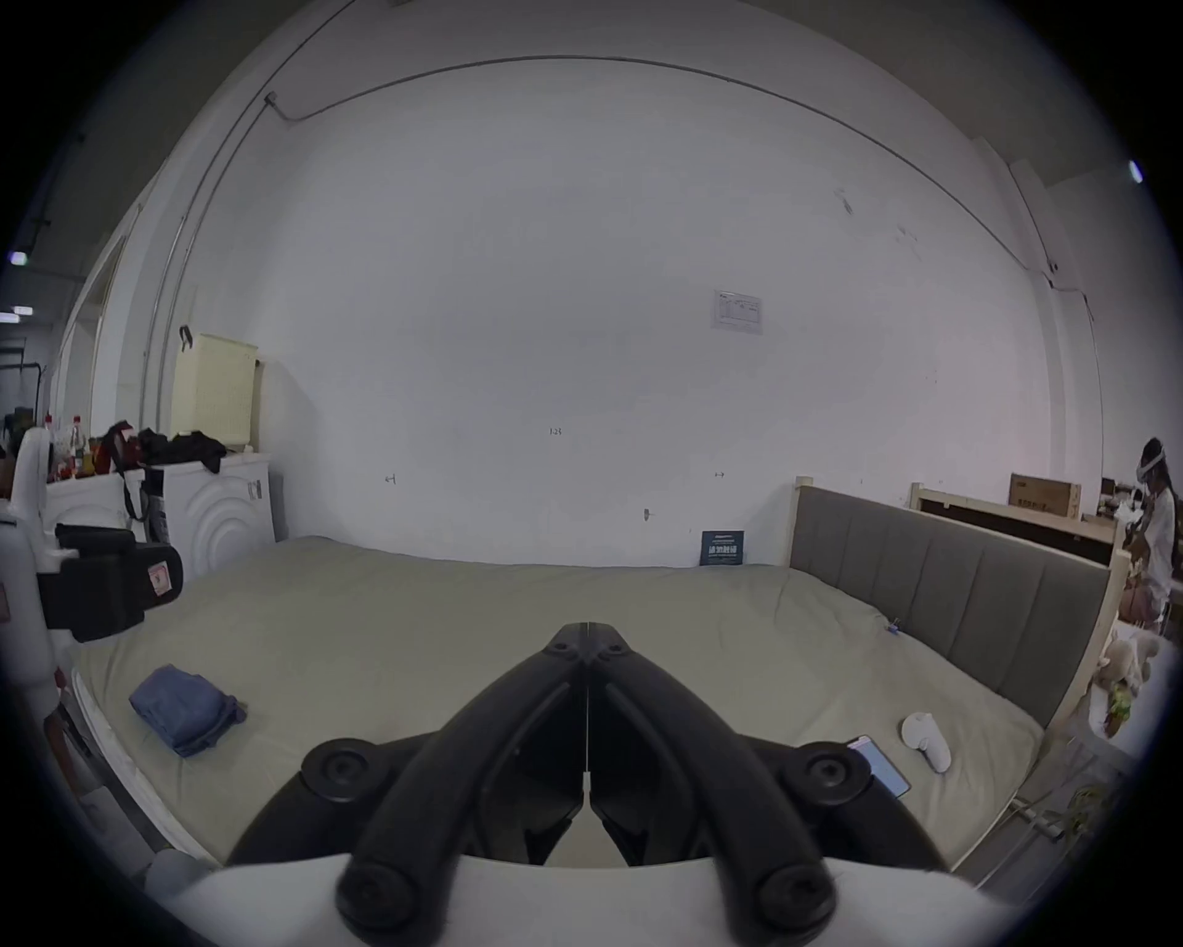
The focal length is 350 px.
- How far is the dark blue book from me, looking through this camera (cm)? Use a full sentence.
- Along the camera's viewing axis, the dark blue book is 126.3 centimetres out.
